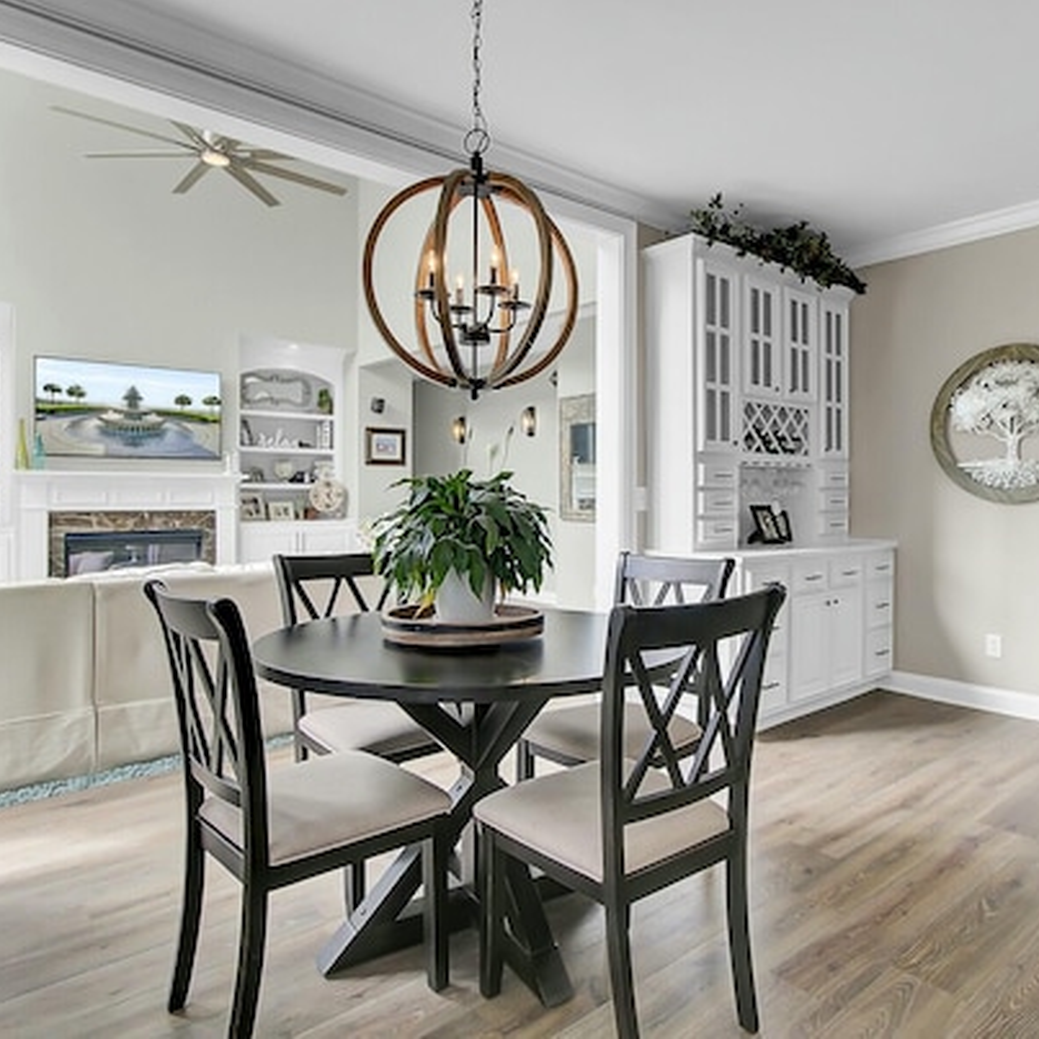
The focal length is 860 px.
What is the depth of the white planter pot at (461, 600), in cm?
219.5
